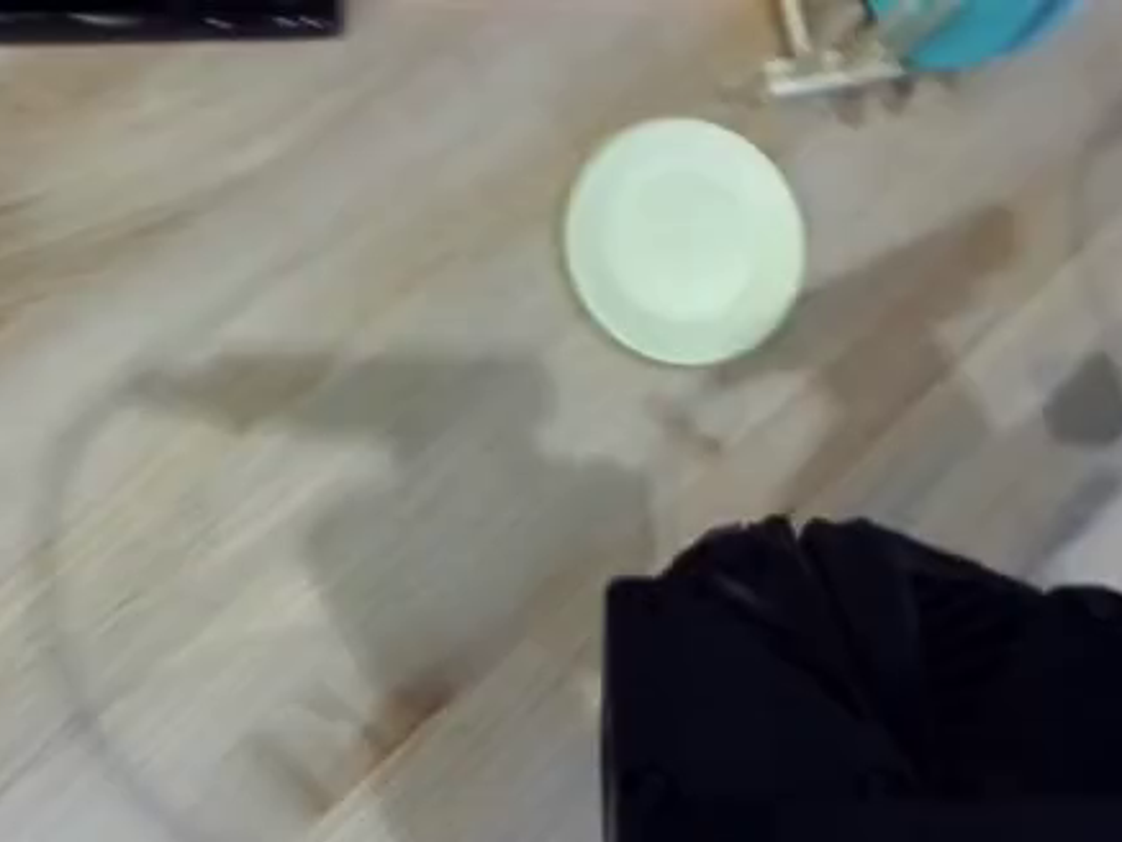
**Question:** For a 27 cm opening, is the cream plate at (x=686, y=237) narrow enough?
(A) No (B) Yes
**Answer:** (B) Yes

**Question:** Work out how far the cream plate at (x=686, y=237) is from the camera's viewpoint.
(A) 9.4 cm (B) 43.6 cm (C) 20.2 cm (D) 94.1 cm
**Answer:** (B) 43.6 cm

**Question:** I'd like the distance from the camera to the dish rack at (x=828, y=70).
(A) 25.1 cm (B) 44.3 cm
**Answer:** (B) 44.3 cm

